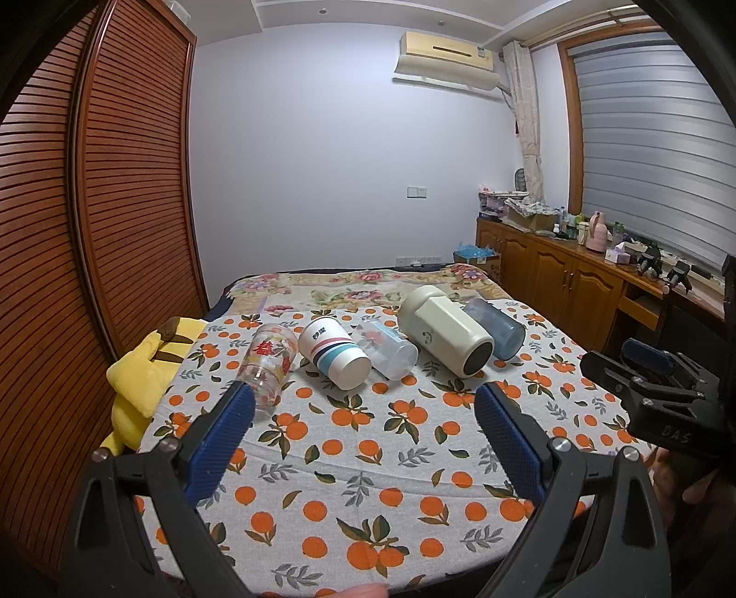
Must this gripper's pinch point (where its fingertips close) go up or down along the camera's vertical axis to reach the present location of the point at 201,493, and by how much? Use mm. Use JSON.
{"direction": "down", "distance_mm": 22}

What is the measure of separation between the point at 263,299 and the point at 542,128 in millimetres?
2487

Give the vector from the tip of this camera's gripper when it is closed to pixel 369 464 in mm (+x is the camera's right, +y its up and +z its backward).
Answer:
(4, -120, -115)

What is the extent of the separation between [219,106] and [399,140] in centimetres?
152.1

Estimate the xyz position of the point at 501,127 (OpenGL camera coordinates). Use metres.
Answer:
(1.273, 1.666, -2.031)

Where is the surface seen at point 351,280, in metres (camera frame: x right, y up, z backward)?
(-0.075, 0.129, -1.483)

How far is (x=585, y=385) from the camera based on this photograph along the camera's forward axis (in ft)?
1.05

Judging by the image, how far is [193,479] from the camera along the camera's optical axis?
0.06 m

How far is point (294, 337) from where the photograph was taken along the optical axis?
0.38 m

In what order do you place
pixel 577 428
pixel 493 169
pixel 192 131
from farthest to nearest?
pixel 493 169, pixel 192 131, pixel 577 428

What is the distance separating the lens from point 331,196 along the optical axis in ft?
6.94

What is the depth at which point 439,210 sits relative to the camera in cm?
230.3

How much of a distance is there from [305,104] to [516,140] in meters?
1.95

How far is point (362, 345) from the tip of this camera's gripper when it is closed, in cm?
24.7

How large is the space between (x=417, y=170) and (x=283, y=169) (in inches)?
42.82

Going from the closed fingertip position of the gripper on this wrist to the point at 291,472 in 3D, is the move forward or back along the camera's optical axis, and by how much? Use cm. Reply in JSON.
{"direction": "forward", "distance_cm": 10.1}

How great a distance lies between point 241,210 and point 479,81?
2.31 metres

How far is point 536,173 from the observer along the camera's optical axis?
1834 mm

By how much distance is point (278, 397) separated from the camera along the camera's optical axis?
0.33 meters

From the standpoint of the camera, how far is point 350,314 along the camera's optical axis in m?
0.54

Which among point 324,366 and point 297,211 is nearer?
point 324,366

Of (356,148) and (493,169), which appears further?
(493,169)

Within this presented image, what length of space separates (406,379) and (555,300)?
5.267 ft

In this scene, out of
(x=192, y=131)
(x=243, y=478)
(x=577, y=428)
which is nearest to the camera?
(x=243, y=478)

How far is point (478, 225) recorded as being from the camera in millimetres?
2364

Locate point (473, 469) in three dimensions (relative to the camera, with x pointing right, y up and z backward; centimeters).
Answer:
(10.7, -16.3, -23.1)

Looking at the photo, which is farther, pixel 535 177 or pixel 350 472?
pixel 535 177
